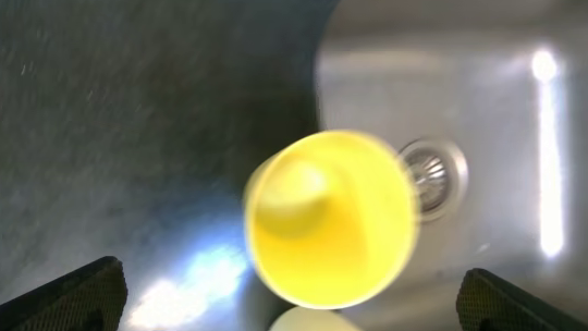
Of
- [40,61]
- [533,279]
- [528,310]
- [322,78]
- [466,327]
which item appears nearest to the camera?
[528,310]

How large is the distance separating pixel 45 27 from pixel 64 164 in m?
0.075

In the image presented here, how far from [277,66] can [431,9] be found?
13.0 cm

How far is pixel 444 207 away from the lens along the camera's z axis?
27.4 cm

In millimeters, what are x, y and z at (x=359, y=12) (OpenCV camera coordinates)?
(44, -103, 244)

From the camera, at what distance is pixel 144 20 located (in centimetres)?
20.1

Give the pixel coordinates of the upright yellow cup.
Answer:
(330,221)

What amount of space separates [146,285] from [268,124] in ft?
0.402

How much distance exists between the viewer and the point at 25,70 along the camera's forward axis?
181 millimetres

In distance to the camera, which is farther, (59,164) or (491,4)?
(491,4)

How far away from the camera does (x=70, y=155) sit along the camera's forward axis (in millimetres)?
189

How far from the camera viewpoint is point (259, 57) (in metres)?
0.223

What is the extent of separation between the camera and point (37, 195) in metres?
0.184

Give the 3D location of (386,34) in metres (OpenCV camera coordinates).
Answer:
(0.065, -0.093, 0.257)

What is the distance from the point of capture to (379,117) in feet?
0.839

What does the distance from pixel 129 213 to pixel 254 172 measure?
78 millimetres

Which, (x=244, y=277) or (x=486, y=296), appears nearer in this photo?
(x=486, y=296)

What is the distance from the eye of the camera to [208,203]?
214mm
